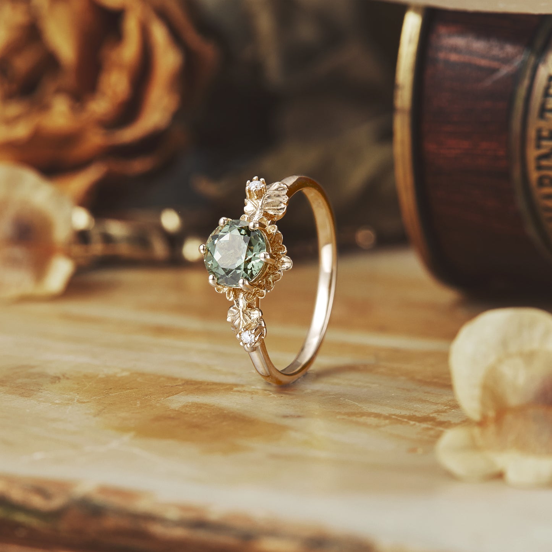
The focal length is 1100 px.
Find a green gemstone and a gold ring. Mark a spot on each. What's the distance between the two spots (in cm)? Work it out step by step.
Green gemstone: pixel (235, 253), depth ≈ 10.6 cm
Gold ring: pixel (265, 264), depth ≈ 10.7 cm
Difference in the image plane ≈ 0.3 cm
Depth difference = 10.7 - 10.6 = 0.1 cm
Total distance = sqrt(difference in the image plane^2 + depth difference^2) = sqrt(0.3^2 + 0.1^2) = 0.3 cm
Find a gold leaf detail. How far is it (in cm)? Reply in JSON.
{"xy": [267, 203], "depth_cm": 10.7}
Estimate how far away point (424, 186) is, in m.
0.130
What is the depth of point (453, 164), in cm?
12.7
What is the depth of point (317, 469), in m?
0.089
